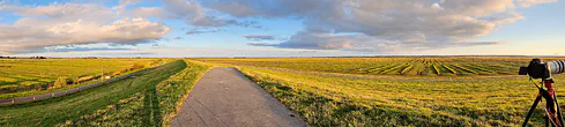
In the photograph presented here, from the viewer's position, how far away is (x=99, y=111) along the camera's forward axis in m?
10.4

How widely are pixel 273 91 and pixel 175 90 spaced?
564 centimetres

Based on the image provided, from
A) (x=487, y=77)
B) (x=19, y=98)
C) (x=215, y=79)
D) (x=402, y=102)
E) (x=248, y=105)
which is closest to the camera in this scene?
(x=248, y=105)

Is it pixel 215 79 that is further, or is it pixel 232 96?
pixel 215 79

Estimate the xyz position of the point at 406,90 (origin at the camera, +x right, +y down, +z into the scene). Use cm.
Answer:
(936, 216, 2278)

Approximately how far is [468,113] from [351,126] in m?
4.64

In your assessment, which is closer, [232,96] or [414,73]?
[232,96]

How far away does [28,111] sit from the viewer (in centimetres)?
1593

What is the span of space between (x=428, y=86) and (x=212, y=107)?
24.0m

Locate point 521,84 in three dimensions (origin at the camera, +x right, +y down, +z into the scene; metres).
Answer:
(20.70, 1.94, 26.61)

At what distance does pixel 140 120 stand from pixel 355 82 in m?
26.6

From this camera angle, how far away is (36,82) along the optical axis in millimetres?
47909

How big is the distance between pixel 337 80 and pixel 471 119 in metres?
27.2

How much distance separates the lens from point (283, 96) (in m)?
12.1

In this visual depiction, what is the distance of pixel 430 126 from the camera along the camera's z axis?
748 cm

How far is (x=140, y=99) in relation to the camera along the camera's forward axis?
42.7ft

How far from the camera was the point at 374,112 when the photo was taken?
902 centimetres

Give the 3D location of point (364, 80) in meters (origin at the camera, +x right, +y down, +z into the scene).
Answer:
(10.19, 2.24, 37.40)

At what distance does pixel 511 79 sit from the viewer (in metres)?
39.6

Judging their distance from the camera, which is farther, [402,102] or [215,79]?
[215,79]

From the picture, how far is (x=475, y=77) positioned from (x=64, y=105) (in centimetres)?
5468

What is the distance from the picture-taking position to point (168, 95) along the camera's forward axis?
13.6 m

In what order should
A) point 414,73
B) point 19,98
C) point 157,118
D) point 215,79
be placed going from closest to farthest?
point 157,118, point 215,79, point 19,98, point 414,73
